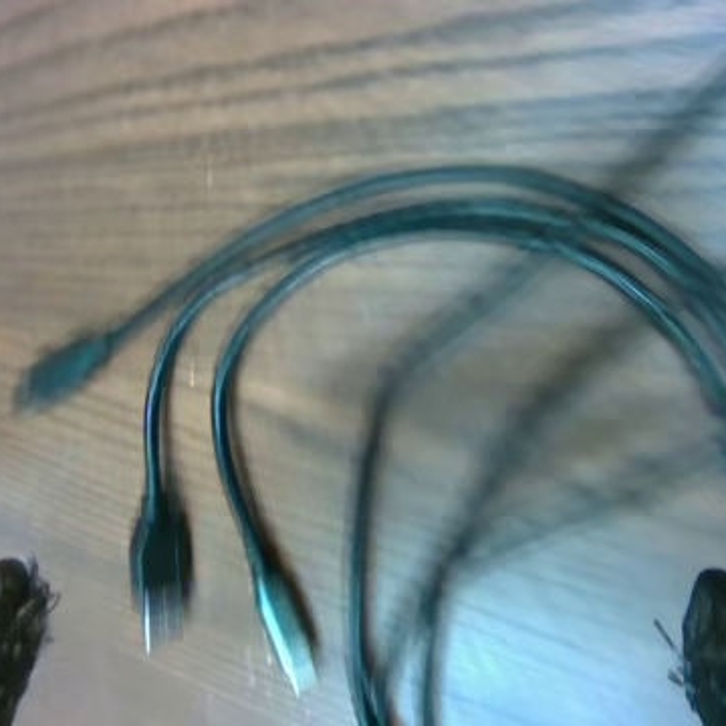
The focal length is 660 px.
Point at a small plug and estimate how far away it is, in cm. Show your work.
Position in the image: (160, 541)
Edges: (157, 499), (166, 640)
Apparent size = sqrt((166 - 157)^2 + (640 - 499)^2) = 141 px
Physical size ≈ 4.3 cm
Distance from the camera = focal length * physical size / apparent size = 660 * 4.3 / 141 = 20.1 cm
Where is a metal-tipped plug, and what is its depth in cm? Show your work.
Position in the image: (281, 608)
Edges: (267, 572), (310, 686)
Apparent size = sqrt((310 - 267)^2 + (686 - 572)^2) = 122 px
Physical size ≈ 3.3 cm
Distance from the camera = focal length * physical size / apparent size = 660 * 3.3 / 122 = 17.9 cm
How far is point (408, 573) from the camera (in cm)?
16.0
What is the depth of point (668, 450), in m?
0.135
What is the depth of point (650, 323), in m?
0.133
